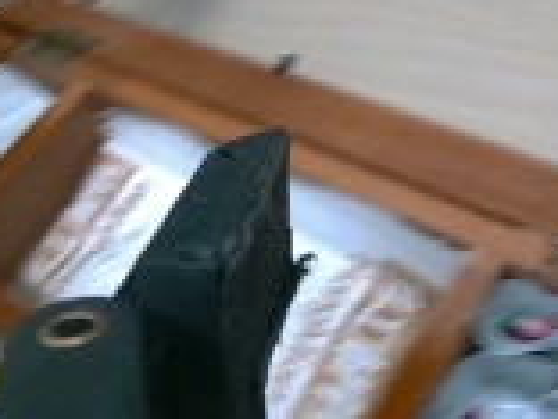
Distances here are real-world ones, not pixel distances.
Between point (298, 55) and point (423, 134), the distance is 0.107 m.
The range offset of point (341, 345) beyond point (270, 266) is 0.081 m.
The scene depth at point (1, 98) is 0.242 m.
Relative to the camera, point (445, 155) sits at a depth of 0.174 m.
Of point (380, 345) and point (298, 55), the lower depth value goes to point (380, 345).
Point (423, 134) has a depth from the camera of 0.181 m.
